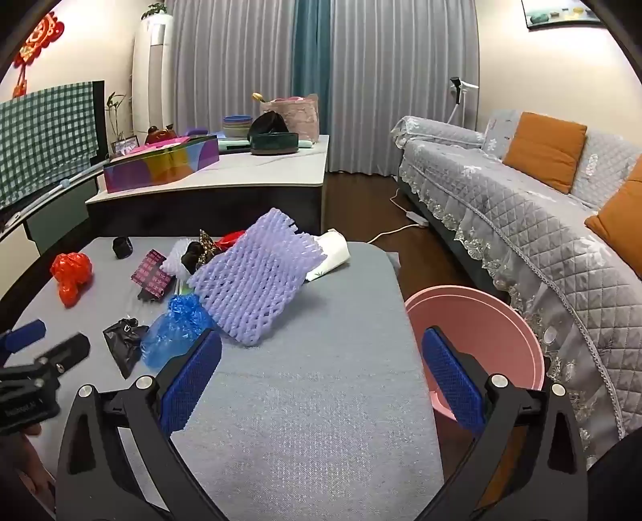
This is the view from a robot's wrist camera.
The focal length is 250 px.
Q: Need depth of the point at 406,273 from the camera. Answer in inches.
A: Around 35.1 in
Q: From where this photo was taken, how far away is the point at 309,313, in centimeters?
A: Around 28.2 cm
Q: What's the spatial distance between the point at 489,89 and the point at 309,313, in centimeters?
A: Around 245.7 cm
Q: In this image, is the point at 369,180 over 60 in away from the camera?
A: Yes
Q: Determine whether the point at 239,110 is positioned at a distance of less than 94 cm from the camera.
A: No
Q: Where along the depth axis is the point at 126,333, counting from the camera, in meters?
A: Around 0.205 m
